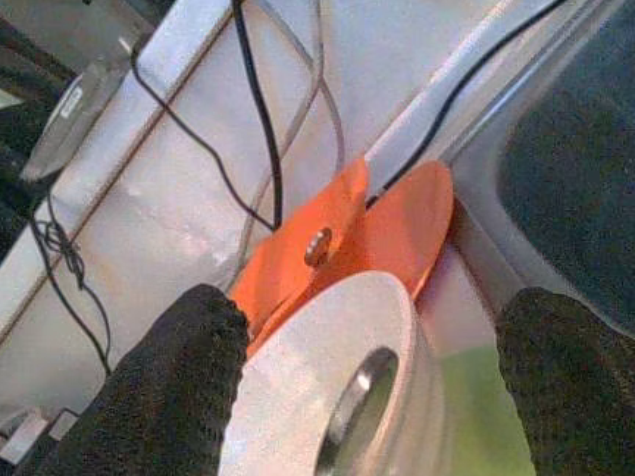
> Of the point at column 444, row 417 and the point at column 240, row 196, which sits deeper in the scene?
The point at column 240, row 196.
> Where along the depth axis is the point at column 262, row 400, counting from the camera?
~24.0 cm.
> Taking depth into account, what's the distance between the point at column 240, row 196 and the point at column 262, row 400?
~31.5 cm.
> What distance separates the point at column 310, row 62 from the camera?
~47.6 cm.
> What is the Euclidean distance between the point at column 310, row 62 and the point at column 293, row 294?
~19.1 cm.
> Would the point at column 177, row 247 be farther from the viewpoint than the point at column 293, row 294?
Yep.
